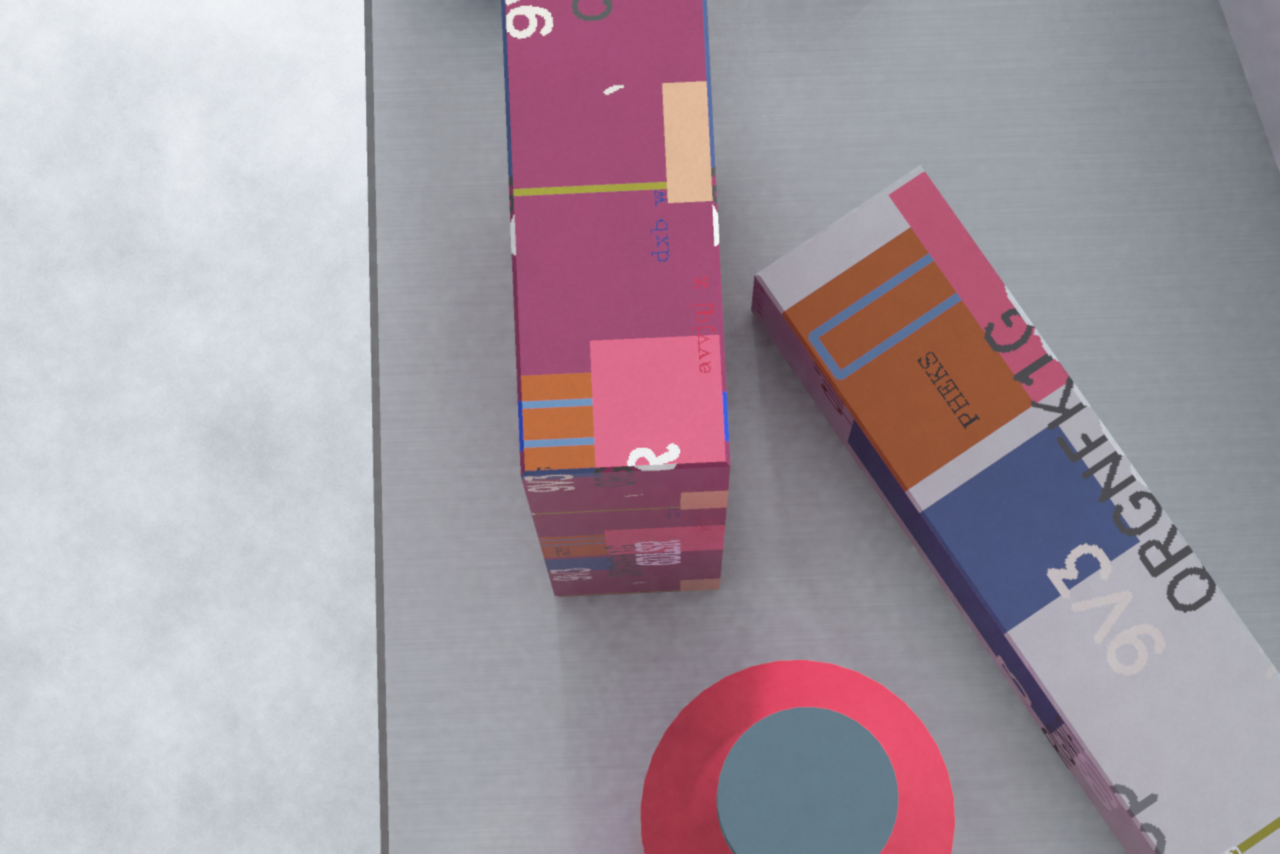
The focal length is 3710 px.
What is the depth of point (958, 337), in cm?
76.6
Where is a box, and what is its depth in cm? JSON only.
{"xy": [617, 292], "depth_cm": 63.0}
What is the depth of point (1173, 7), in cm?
81.8
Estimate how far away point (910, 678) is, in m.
0.795
